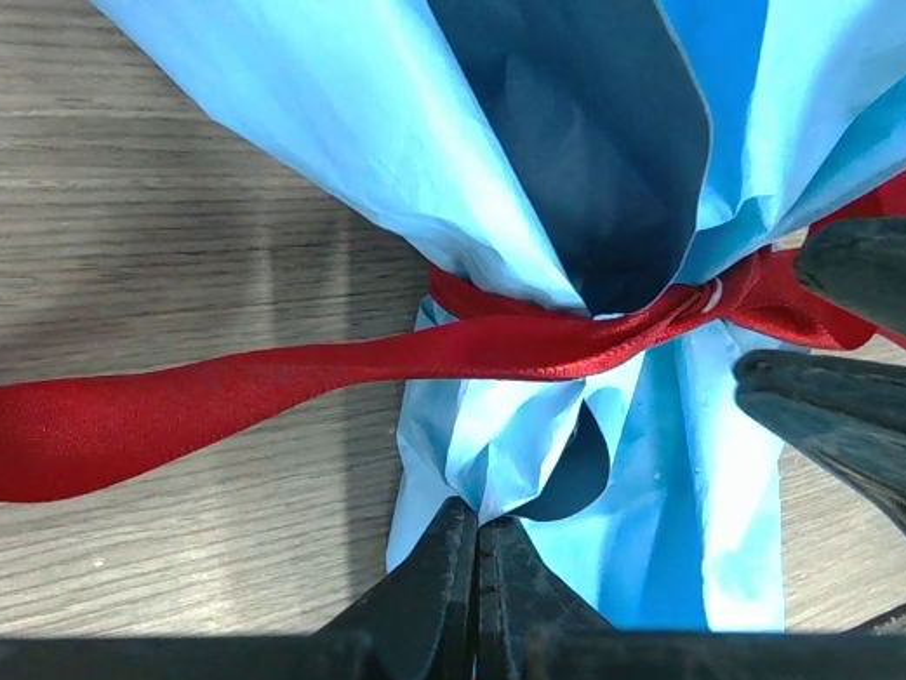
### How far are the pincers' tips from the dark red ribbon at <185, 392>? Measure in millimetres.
58 mm

